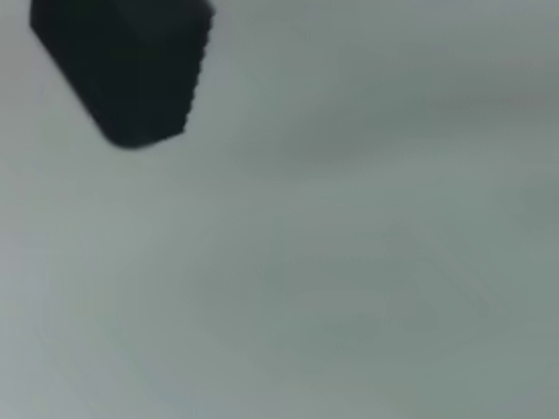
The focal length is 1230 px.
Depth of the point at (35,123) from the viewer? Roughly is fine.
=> 371 mm
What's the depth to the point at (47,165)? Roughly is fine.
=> 353 mm
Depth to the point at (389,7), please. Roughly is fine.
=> 389 mm
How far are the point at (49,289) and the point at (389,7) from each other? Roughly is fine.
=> 146 mm
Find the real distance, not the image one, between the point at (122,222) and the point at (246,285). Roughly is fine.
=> 45 mm
